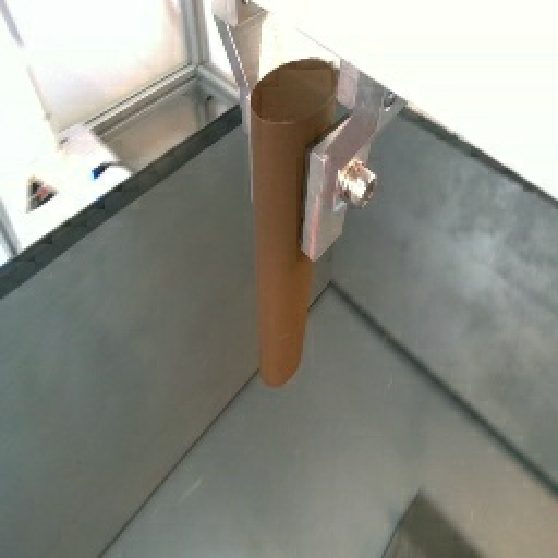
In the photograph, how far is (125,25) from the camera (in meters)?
0.758

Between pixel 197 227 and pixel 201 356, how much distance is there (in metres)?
0.112

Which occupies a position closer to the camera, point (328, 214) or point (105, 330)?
point (328, 214)

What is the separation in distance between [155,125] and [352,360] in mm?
650

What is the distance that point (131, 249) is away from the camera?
0.356 m

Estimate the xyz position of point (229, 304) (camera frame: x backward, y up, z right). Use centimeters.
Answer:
(-41.7, -2.1, -5.2)

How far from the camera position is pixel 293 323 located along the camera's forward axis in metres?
0.189

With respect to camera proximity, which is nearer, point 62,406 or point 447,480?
point 62,406

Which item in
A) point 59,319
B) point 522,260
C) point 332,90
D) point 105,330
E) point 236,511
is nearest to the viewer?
point 332,90

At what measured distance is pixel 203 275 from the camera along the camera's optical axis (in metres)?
0.398

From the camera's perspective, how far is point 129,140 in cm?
78.8

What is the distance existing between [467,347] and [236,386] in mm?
287

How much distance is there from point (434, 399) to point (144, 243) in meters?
0.376

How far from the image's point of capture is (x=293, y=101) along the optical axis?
12.2cm

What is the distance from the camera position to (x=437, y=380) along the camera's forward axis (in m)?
0.435

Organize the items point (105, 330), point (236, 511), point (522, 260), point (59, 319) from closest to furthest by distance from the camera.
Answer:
point (59, 319) < point (105, 330) < point (236, 511) < point (522, 260)

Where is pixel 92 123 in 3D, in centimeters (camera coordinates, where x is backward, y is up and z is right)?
(-72.5, 25.4, -38.5)

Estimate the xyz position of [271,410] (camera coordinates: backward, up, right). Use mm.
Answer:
(-422, -120, -1)

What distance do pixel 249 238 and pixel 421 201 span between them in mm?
230

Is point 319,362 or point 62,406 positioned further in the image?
point 319,362

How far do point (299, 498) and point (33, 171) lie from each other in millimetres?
435

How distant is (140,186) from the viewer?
365 millimetres

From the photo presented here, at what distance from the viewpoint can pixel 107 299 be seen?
0.343 m
